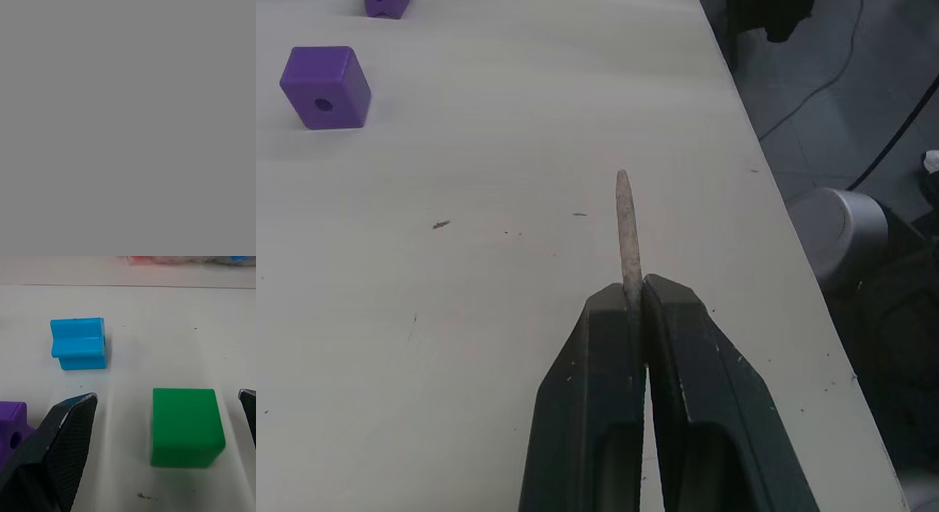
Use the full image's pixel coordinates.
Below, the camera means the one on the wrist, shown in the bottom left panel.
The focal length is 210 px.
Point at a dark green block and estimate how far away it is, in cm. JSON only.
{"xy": [186, 426], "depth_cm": 8.5}
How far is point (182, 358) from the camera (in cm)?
15.2
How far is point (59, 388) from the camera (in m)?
0.13
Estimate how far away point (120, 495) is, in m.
0.09
